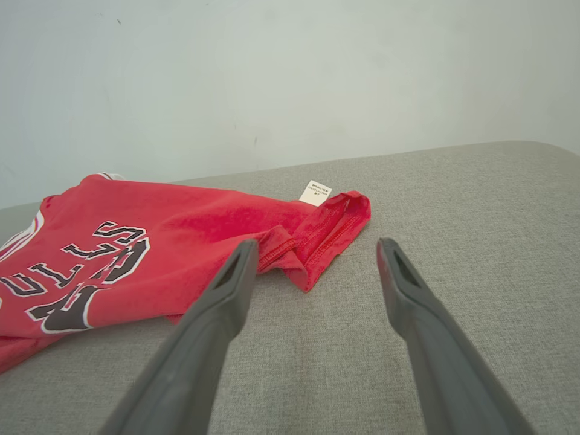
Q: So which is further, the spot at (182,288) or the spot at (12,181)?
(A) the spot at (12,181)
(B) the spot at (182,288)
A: A
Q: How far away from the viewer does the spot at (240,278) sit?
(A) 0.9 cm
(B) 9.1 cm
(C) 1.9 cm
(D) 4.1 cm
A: B
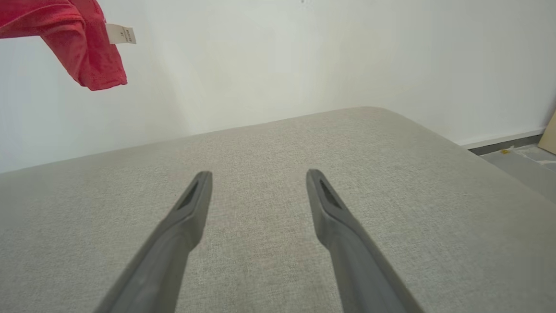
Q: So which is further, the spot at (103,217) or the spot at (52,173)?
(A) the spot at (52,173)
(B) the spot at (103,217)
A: A
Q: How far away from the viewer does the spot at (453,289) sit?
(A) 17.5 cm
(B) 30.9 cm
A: A
